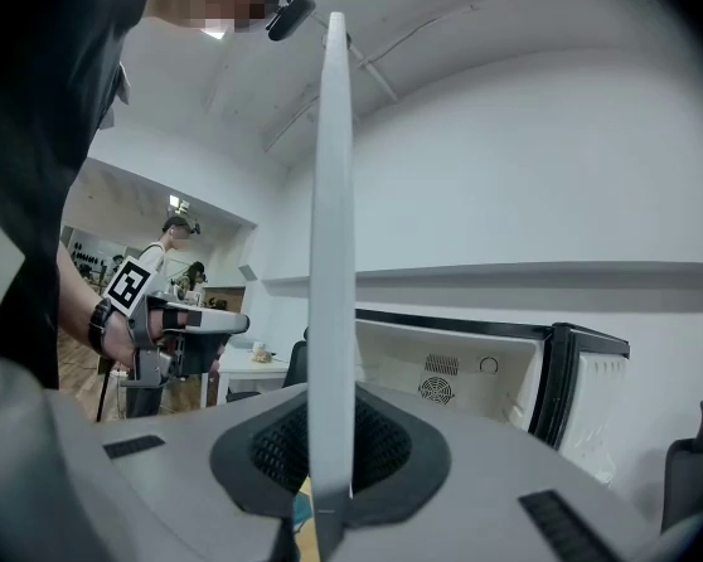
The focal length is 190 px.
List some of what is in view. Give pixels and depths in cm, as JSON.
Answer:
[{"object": "shelf", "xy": [331, 265], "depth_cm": 6.8}]

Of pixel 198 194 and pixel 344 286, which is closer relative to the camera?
pixel 344 286

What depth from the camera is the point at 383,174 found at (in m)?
1.158

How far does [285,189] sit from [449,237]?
7.225ft

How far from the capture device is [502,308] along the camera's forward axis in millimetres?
661

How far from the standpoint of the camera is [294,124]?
1.654m

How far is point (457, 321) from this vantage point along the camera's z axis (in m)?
0.294

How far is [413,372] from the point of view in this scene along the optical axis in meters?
0.477

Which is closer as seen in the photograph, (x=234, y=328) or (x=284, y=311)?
(x=234, y=328)

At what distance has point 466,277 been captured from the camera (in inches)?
30.81

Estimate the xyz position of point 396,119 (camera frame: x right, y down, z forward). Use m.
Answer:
(0.365, -1.256, 1.224)

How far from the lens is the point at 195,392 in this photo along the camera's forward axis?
1474mm

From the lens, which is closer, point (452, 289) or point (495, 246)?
point (495, 246)

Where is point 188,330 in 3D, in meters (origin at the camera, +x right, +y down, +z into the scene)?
(-0.177, 0.053, 0.161)

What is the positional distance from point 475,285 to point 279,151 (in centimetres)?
257.4

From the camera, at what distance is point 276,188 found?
2.247 m

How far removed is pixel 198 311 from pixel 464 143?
127.0cm

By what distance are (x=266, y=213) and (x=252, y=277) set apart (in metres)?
0.807
